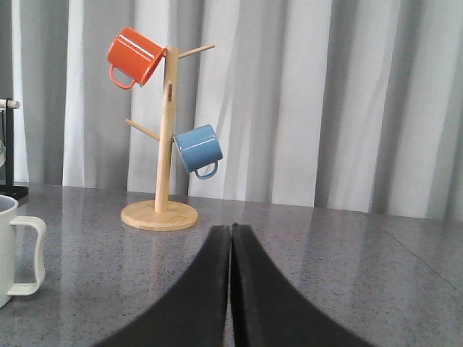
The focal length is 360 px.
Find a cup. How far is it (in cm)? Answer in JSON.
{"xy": [198, 146], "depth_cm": 59.8}
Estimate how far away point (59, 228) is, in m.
0.539
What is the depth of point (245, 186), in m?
0.791
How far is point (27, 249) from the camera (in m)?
0.461
